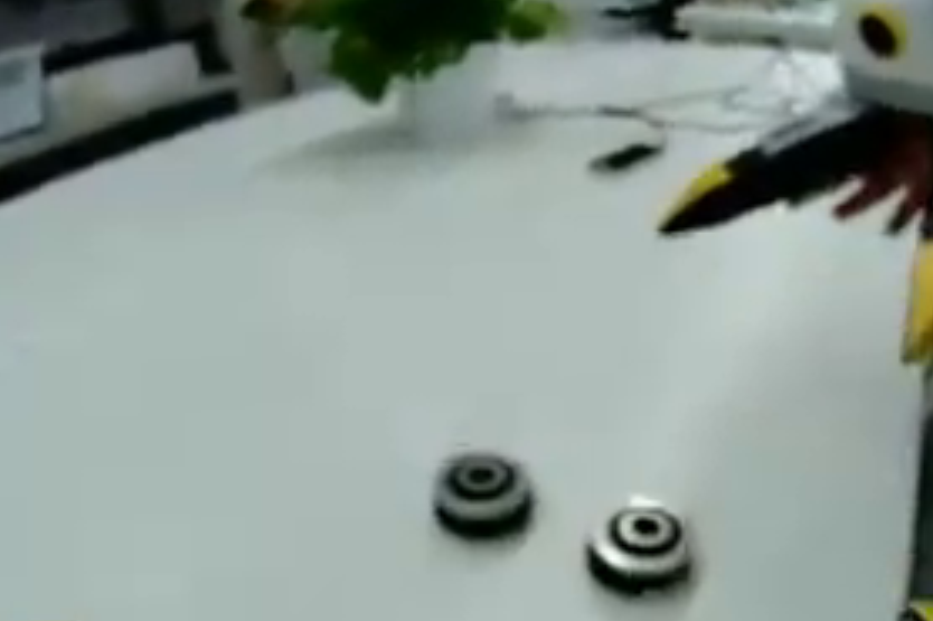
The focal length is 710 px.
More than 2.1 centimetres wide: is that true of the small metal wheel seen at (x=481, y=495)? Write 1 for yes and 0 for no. 1
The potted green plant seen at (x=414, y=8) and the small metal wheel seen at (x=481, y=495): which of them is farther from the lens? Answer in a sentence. The potted green plant is the more distant one.
